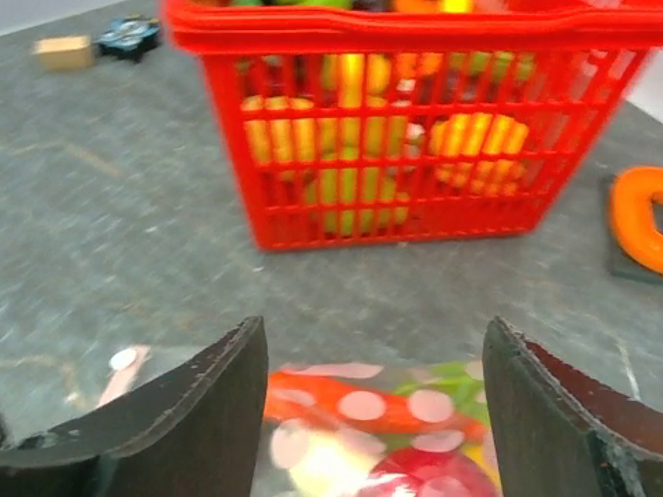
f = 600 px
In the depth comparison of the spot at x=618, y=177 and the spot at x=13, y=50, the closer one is the spot at x=618, y=177.
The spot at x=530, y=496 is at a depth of 10 cm.
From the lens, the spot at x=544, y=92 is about 40 cm away.
